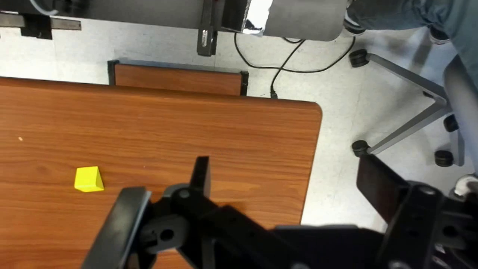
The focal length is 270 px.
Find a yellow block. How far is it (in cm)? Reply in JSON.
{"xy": [88, 183], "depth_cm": 37.8}
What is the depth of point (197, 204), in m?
0.11
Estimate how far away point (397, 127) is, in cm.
110.3
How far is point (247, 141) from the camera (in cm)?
38.5
